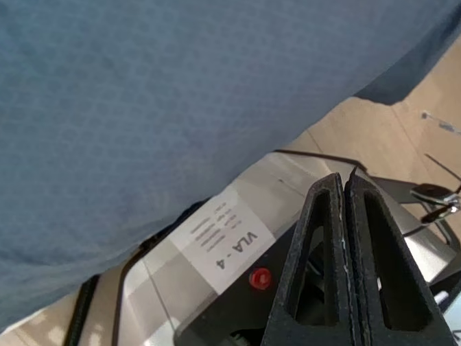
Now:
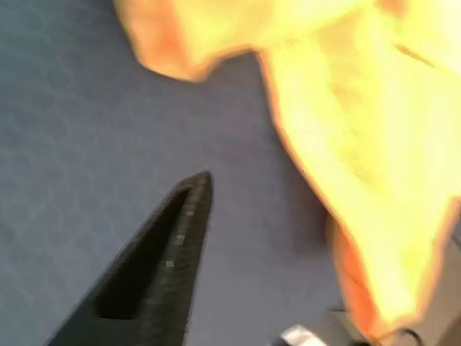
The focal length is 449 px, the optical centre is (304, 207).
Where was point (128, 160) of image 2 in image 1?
out of view
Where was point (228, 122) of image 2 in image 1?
out of view
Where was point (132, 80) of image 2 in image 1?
out of view
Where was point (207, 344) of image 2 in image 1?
[243, 43]
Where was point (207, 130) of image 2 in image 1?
out of view
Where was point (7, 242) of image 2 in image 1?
out of view
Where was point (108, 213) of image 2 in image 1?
out of view
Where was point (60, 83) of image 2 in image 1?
out of view
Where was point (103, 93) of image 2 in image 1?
out of view
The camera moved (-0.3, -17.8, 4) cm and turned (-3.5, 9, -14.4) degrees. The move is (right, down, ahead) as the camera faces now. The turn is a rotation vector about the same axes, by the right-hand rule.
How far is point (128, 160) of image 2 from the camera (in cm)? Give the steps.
Match in image 1: out of view, so can't triangulate
Estimated depth ~ 15.0 cm
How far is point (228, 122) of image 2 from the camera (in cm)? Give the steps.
Match in image 1: out of view, so can't triangulate
Estimated depth ~ 16.7 cm
